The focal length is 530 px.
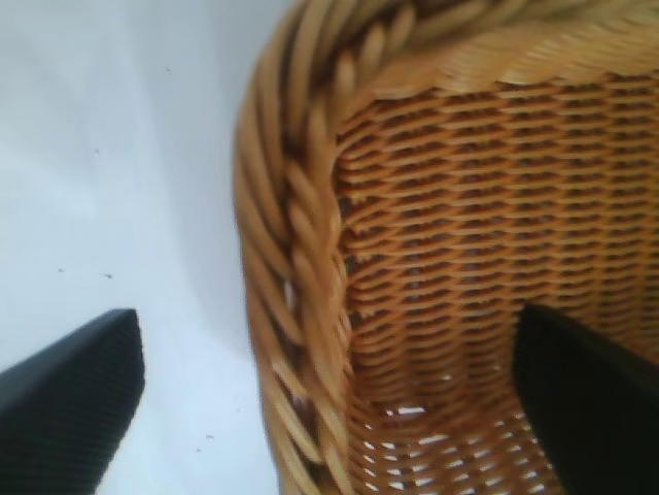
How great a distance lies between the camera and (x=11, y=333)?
0.573 ft

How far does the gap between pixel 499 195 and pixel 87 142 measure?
0.453 feet

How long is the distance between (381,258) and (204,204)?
0.209ft

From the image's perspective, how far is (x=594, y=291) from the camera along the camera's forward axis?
21.7 centimetres

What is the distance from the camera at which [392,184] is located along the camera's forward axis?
0.178 m

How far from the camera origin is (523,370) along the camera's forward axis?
121mm

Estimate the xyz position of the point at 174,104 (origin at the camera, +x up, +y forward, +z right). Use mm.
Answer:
(41, 169, -51)

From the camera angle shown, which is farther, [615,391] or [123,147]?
[123,147]

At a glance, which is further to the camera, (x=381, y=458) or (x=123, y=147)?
(x=381, y=458)

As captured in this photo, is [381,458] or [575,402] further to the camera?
[381,458]

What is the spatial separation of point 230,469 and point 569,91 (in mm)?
193

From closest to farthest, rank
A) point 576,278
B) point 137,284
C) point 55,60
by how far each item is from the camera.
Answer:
point 55,60 < point 137,284 < point 576,278

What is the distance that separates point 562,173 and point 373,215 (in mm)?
73

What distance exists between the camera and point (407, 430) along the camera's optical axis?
8.12 inches

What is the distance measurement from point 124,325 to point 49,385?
0.026 metres

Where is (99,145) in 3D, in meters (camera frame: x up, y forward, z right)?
(0.027, 0.166, -0.073)

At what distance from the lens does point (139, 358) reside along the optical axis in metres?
0.122

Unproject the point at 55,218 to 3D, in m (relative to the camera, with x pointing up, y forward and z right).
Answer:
(0.005, 0.168, -0.088)

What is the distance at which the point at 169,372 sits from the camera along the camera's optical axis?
0.195 meters

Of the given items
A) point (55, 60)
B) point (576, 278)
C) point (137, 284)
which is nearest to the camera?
point (55, 60)

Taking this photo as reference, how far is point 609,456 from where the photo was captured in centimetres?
8.9

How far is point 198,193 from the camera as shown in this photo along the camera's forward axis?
179mm

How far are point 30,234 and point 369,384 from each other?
5.01 inches
